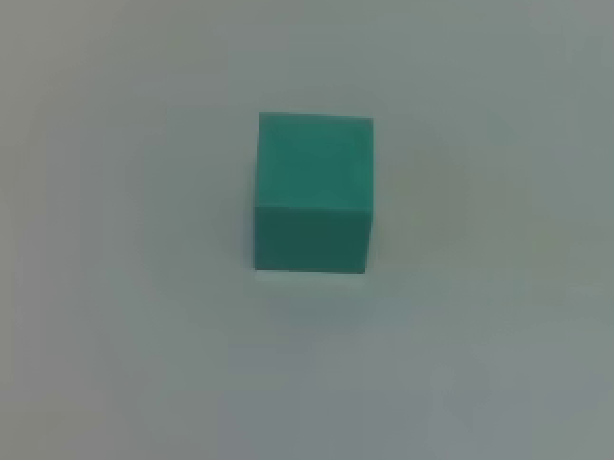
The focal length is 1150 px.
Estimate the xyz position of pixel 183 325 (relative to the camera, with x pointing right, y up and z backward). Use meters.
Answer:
(-0.041, -0.032, -0.389)

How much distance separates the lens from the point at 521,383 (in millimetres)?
376

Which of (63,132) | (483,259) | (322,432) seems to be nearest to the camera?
(322,432)

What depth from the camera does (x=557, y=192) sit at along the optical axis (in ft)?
1.384

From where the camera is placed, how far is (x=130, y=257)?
40.5 cm

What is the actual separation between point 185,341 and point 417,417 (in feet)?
0.264

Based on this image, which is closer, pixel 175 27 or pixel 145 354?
pixel 145 354

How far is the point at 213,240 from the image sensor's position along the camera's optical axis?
40.9cm

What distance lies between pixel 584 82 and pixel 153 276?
0.613 feet

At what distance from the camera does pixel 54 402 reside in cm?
37.3

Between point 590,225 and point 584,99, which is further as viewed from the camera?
point 584,99

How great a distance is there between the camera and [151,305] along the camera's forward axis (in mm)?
394

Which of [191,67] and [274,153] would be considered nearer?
[274,153]

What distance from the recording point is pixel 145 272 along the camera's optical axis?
0.401 meters

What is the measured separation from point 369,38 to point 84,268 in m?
0.150

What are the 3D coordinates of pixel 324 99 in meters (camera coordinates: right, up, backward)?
(0.007, 0.050, -0.448)

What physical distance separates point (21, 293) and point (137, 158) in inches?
2.63

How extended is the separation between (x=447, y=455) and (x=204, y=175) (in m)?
0.138

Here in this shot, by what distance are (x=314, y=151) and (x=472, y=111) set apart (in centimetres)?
9.3

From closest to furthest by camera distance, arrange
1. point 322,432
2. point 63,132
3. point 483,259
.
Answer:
point 322,432 → point 483,259 → point 63,132

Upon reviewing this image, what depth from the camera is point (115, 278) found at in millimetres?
400

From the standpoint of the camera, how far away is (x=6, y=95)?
0.448m

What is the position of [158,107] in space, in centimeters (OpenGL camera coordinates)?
(-5.6, 4.6, -44.5)
